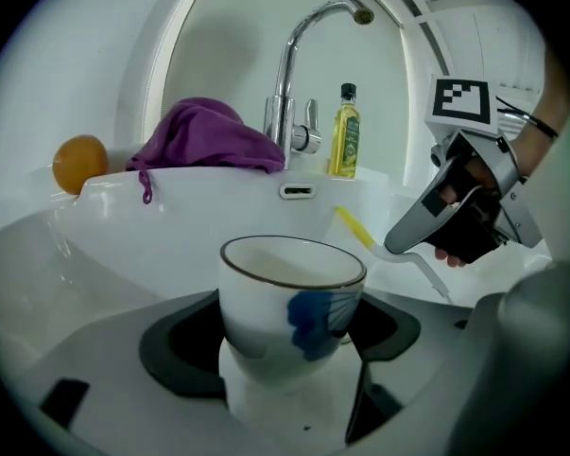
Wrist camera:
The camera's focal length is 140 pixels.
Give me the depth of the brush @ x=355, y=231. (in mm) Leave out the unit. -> 179
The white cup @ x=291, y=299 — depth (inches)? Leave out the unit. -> 2.3
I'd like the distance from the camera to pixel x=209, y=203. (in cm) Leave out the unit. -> 11.8
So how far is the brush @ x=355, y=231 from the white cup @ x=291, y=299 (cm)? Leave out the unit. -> 15.3
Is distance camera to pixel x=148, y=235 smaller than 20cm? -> yes
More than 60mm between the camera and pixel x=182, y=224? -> yes
